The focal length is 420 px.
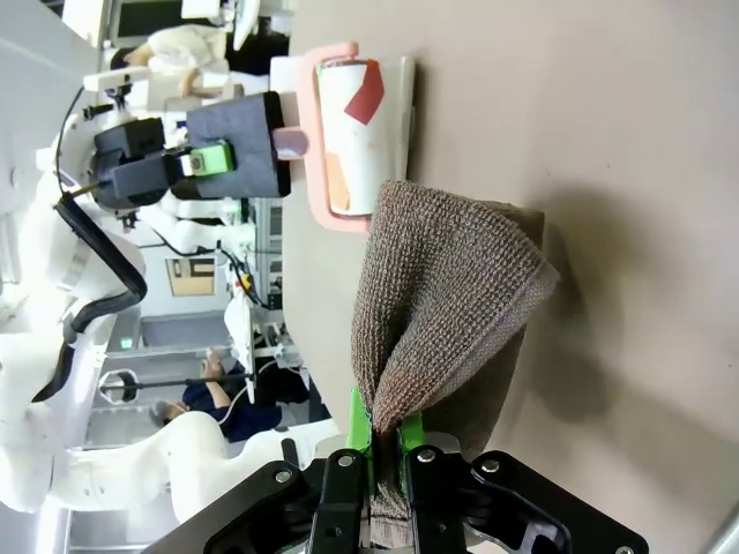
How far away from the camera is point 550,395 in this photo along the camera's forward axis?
0.193 metres

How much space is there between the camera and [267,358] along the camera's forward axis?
7.709 feet

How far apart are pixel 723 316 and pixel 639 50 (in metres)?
0.107

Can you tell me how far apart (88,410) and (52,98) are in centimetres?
316.3

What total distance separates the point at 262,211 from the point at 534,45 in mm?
1971

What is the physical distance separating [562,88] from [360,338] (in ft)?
0.483

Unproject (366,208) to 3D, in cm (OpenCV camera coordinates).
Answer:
(-0.3, -5.5, 30.0)

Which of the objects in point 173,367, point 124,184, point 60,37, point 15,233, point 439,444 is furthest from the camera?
point 173,367

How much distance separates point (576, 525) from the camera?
7.1cm

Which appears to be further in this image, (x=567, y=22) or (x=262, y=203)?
(x=262, y=203)

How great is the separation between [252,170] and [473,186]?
18.2 centimetres

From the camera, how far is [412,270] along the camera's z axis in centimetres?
12.6

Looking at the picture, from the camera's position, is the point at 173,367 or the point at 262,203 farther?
the point at 173,367

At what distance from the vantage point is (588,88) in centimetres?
15.3

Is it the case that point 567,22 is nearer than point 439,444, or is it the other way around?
point 439,444

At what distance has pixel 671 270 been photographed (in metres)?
0.129

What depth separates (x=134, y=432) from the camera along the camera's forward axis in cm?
350.5

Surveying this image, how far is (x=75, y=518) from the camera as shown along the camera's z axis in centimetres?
240.1

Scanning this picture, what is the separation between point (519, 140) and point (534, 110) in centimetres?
1.9

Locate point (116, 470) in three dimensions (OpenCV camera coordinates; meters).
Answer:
(-0.411, 0.299, 0.549)

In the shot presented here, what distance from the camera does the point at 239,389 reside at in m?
2.535

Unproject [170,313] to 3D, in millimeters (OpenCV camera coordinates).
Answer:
(-2367, 329, 4608)

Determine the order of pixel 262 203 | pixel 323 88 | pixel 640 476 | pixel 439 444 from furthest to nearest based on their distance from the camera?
pixel 262 203 → pixel 323 88 → pixel 640 476 → pixel 439 444
